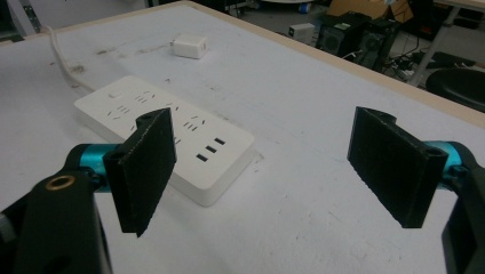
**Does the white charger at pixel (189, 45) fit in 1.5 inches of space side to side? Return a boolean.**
false

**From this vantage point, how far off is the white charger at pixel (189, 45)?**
17.1 inches

